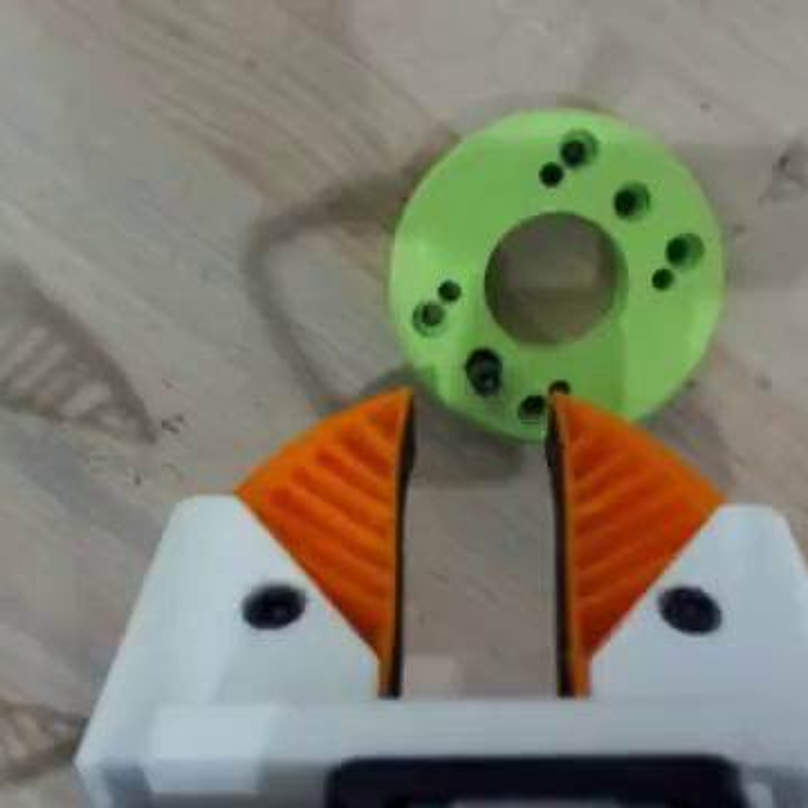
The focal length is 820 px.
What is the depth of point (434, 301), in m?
0.223
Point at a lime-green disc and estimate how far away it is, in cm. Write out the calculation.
Pixel: (562, 160)
Edge pixels: (391, 274), (723, 274)
Apparent size = 723 - 391 = 332 px
Actual size ≈ 8.7 cm
Distance from the camera = focal length · actual size / apparent size = 820 · 8.7 / 332 = 21.5 cm
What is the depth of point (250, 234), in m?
0.234
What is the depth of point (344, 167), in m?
0.230
